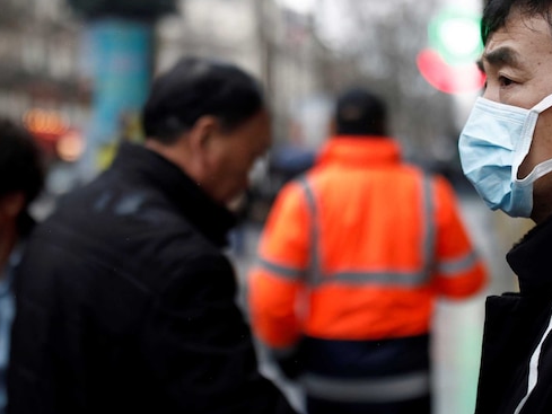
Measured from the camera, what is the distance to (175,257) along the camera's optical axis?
1932 mm

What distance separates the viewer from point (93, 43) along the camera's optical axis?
591 centimetres

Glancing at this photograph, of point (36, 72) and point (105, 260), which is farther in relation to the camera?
point (36, 72)

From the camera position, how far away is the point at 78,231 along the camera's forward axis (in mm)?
2084

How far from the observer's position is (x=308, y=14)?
25909 mm

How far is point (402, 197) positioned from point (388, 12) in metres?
39.2

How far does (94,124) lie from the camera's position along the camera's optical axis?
622cm

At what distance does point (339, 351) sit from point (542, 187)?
6.66ft

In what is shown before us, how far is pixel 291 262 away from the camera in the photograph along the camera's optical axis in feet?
11.1

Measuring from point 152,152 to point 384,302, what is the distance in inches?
54.2

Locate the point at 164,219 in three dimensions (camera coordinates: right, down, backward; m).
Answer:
(-0.26, 0.03, -2.05)

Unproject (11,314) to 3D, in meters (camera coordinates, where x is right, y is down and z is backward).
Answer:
(-0.84, 0.34, -2.86)

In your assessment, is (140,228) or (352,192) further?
(352,192)

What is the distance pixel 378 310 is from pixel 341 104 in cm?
90

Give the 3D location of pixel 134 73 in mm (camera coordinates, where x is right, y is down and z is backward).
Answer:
(-946, -896, -6017)

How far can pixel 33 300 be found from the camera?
2.07 meters

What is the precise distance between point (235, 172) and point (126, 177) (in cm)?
32

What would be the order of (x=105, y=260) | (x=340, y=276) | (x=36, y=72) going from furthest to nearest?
(x=36, y=72) > (x=340, y=276) > (x=105, y=260)

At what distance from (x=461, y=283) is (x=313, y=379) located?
701 millimetres

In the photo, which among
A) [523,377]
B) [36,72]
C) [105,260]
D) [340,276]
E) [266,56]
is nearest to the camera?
[523,377]

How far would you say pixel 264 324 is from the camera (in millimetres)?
3441

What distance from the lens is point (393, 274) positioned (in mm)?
3330

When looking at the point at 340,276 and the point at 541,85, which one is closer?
the point at 541,85
